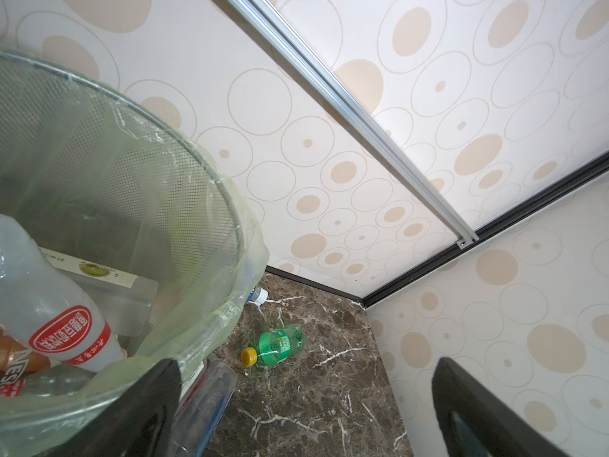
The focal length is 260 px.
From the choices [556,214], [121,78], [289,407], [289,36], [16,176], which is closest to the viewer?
[16,176]

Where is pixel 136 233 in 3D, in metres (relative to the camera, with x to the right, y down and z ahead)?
(-0.221, 0.006, 0.336)

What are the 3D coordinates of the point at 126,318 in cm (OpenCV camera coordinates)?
(-21.5, 10.1, 30.9)

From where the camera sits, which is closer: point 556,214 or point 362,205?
point 362,205

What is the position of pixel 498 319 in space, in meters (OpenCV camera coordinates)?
(0.555, 0.243, 0.729)

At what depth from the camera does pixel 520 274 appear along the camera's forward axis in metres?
0.727

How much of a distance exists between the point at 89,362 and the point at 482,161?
2.544 ft

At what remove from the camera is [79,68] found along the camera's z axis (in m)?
0.343

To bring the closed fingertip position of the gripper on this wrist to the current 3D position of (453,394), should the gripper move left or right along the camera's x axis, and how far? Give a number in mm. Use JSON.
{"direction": "right", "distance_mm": 48}

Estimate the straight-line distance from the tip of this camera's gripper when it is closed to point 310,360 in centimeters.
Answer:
59.2

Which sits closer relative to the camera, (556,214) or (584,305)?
(584,305)

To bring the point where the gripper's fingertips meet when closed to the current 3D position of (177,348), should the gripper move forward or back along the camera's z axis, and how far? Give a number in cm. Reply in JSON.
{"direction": "forward", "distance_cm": 7.3}

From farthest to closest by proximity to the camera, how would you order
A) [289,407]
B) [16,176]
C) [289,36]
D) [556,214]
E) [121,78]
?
1. [556,214]
2. [289,407]
3. [121,78]
4. [289,36]
5. [16,176]

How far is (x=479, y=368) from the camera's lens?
0.726m

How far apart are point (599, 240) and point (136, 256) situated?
3.317 ft

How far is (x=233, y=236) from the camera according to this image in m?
0.266

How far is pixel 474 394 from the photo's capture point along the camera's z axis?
0.243ft

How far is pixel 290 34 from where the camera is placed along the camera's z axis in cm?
33.5

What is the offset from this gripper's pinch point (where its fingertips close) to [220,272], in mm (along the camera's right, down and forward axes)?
(-79, -12, 148)

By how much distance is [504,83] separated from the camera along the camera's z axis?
0.468 meters

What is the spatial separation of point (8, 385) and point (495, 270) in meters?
1.006

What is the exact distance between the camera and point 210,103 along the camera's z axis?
0.408 meters

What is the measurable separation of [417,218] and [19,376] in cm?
77.8

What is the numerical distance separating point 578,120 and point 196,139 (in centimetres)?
80.7

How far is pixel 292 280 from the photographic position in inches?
29.58

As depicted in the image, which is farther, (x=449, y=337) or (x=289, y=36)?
(x=449, y=337)

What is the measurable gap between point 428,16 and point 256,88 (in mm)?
270
